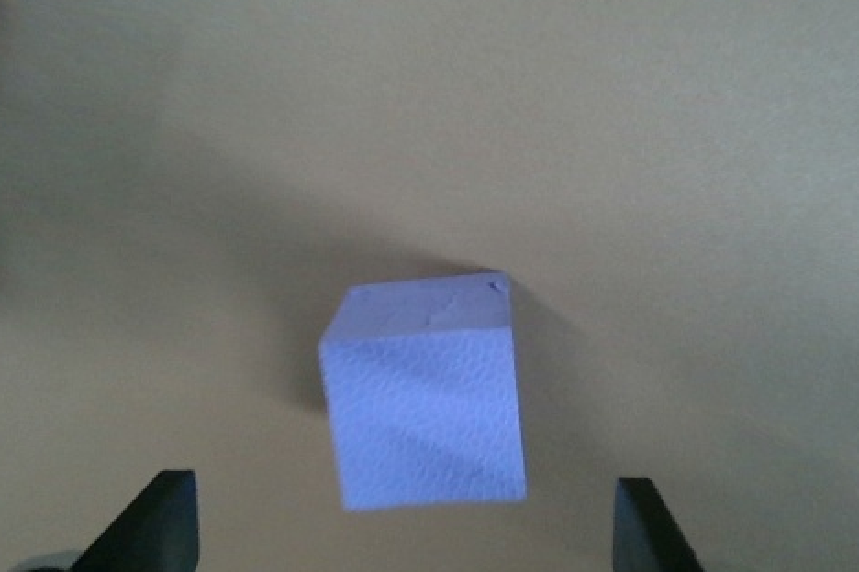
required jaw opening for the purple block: 5.7 cm
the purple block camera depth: 21.3 cm
